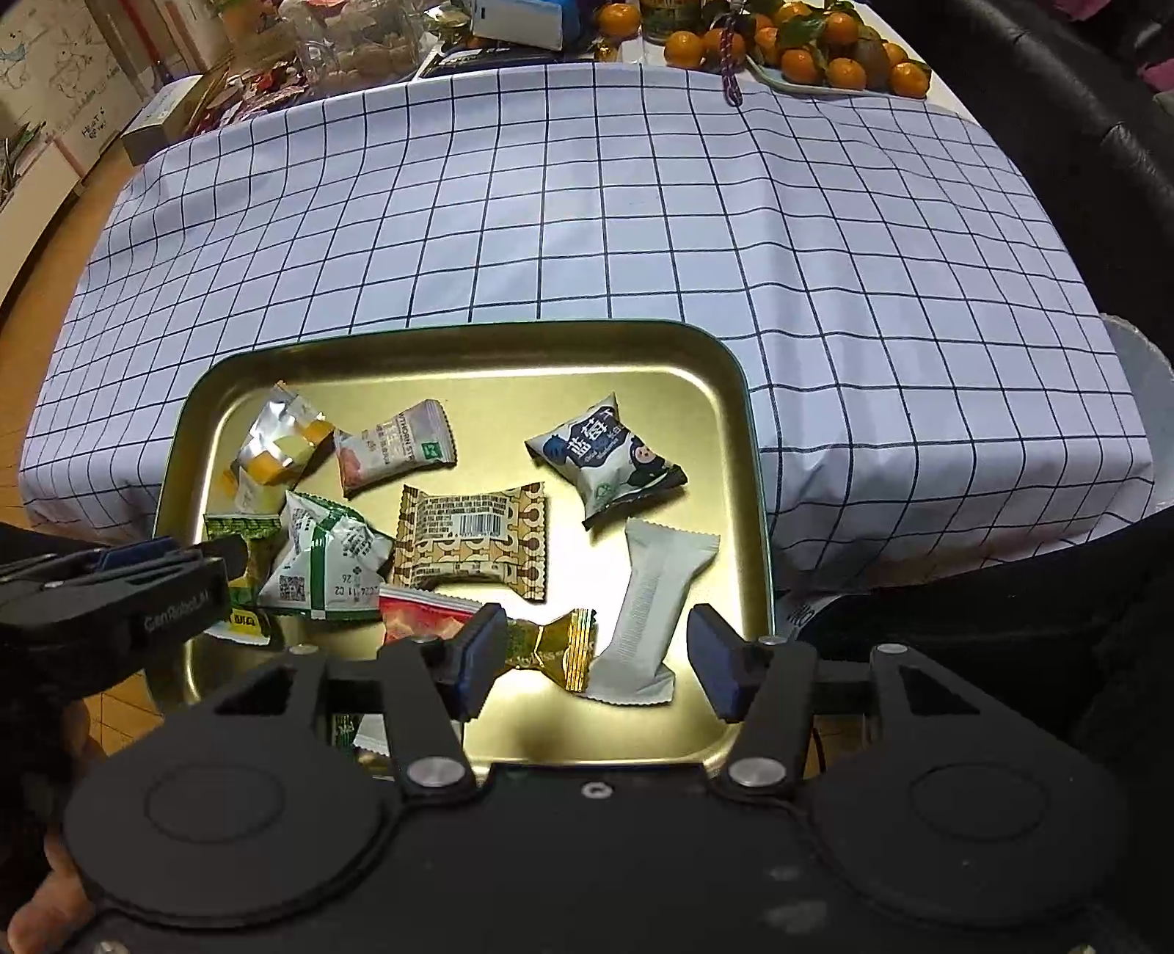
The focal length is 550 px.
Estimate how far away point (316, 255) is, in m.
0.34
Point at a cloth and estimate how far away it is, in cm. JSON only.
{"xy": [907, 316], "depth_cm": 28.8}
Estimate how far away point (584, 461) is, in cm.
23.3
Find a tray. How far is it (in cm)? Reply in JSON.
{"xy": [507, 382], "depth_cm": 27.3}
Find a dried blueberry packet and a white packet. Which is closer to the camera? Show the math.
Dried blueberry packet: at (609, 465), depth ≈ 23.2 cm
White packet: at (629, 674), depth ≈ 20.9 cm
Depths: 20.9 < 23.2
Closer: white packet
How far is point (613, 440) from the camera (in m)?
0.24
